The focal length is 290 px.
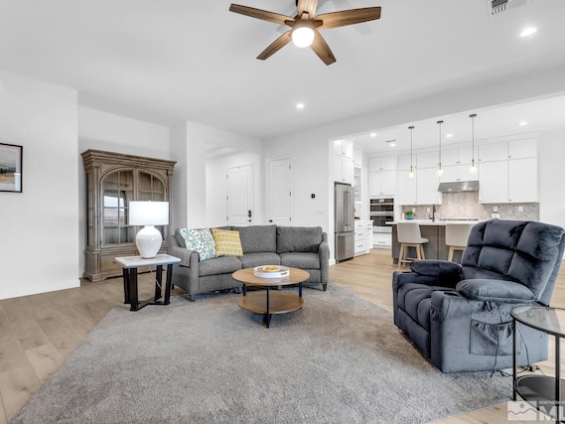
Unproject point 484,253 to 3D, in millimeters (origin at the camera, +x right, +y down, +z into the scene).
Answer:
(1648, 341, 2420)

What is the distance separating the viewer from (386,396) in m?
1.68

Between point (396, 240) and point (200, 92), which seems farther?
point (396, 240)

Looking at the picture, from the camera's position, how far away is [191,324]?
2711mm

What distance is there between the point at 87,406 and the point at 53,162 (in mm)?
3524

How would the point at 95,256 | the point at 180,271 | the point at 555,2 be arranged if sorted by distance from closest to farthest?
the point at 555,2
the point at 180,271
the point at 95,256

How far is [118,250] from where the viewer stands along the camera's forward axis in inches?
179

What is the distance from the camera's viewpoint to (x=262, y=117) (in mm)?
5278

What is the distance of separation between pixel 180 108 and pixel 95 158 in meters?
1.53

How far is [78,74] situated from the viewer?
11.6 ft

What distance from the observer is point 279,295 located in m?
3.27

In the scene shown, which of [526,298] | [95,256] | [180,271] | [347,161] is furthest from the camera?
[347,161]

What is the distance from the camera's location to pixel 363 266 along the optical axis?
5697mm

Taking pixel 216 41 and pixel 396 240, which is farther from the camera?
pixel 396 240

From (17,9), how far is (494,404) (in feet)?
14.8

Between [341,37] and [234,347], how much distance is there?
9.96 ft

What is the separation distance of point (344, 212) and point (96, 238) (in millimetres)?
4564

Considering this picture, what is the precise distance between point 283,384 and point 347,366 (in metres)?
0.49

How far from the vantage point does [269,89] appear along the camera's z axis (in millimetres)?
4109

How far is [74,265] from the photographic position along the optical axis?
399 cm

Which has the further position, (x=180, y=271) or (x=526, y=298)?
(x=180, y=271)

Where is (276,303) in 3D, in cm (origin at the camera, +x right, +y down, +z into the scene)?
(-7, 94, 296)

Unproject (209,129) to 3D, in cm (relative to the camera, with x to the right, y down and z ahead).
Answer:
(-150, -168, 579)
